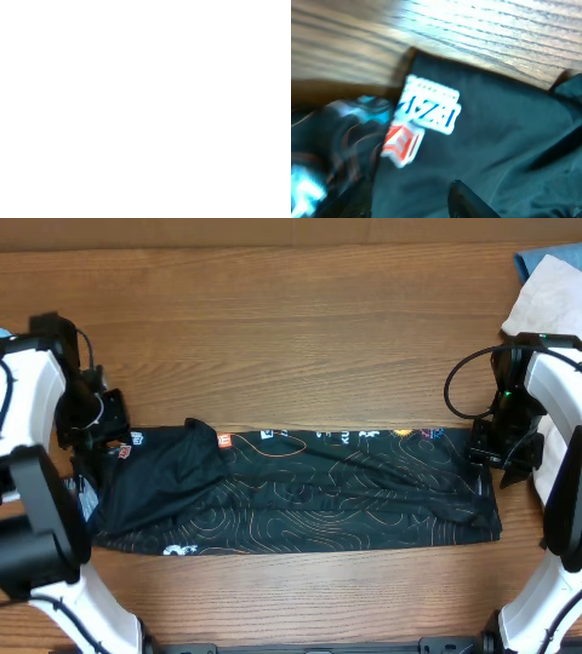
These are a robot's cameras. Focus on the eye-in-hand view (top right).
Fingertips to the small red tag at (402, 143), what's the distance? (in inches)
1.6 inches.

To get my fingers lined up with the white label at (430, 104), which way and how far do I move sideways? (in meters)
0.012 meters to the right.

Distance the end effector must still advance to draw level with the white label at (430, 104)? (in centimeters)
4.4 centimeters.

